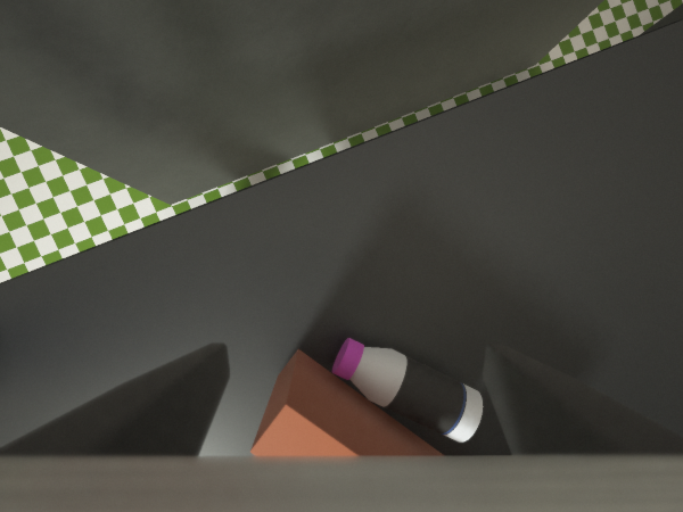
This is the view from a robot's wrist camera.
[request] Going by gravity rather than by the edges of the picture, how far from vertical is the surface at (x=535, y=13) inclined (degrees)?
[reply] 0°
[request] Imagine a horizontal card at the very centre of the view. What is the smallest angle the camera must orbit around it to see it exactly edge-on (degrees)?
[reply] 85°
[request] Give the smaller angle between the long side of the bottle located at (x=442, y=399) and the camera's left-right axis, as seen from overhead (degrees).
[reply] 27°
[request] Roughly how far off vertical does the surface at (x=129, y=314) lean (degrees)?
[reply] 90°
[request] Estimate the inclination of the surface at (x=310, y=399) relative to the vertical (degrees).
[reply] 0°
